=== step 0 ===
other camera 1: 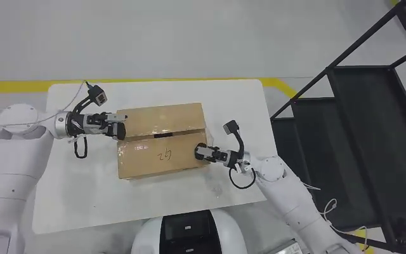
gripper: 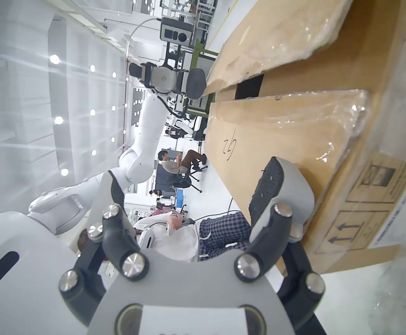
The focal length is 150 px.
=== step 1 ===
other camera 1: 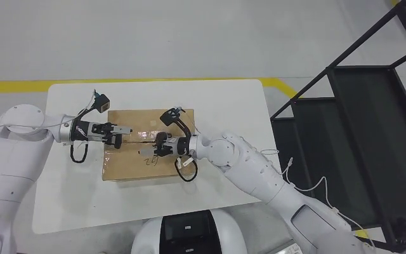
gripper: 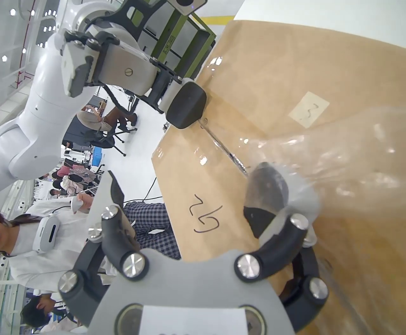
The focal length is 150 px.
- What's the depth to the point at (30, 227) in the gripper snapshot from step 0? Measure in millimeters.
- 308 millimeters
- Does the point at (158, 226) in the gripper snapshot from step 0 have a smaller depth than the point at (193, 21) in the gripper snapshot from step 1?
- Yes
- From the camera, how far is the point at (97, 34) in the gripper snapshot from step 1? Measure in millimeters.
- 124 millimeters
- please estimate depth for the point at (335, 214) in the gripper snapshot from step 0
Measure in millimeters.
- 82 millimeters
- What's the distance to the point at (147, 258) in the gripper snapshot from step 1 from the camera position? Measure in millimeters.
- 59 millimeters
